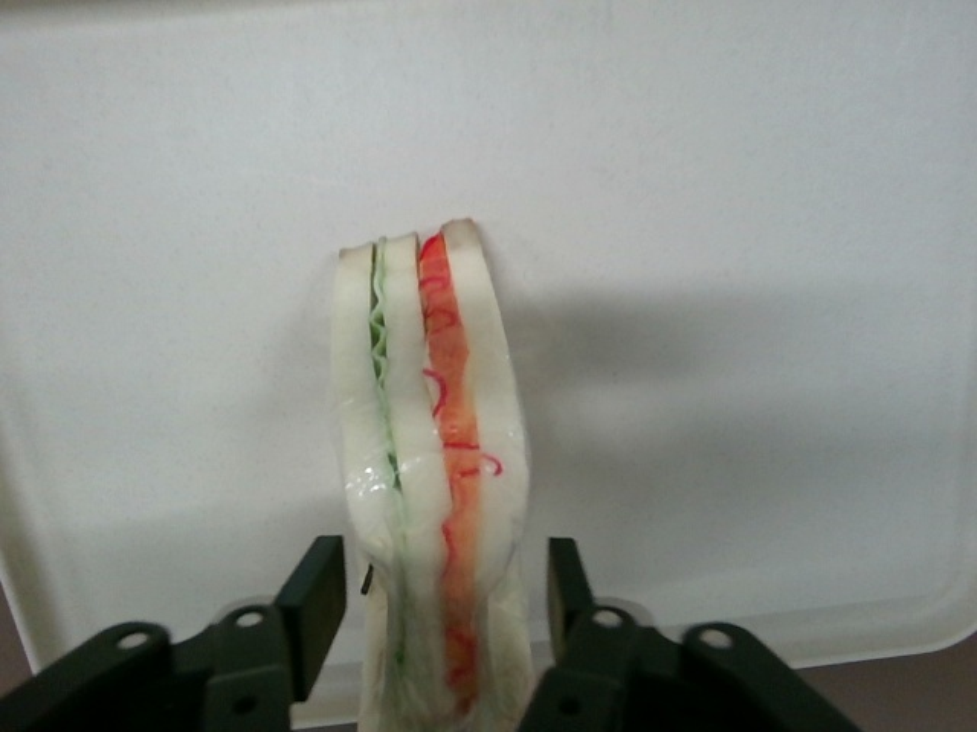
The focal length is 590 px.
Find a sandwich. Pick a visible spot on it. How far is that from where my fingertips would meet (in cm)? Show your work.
Where the fingertips would meet: pixel (448, 563), depth ≈ 16.3 cm
Sandwich: pixel (434, 456), depth ≈ 14.5 cm
Ahead = object depth − fingertip depth = 14.5 − 16.3 = -1.8 cm
Right of the fingertips ≈ -0.2 cm
Down from the fingertips ≈ -3.2 cm
Total distance = √(ahead² + right² + down²) = √((-1.8)² + (-0.2)² + (-3.2)²) = 3.7 cm
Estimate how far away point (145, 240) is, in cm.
19.5
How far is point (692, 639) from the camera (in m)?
0.106
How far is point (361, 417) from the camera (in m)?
0.155
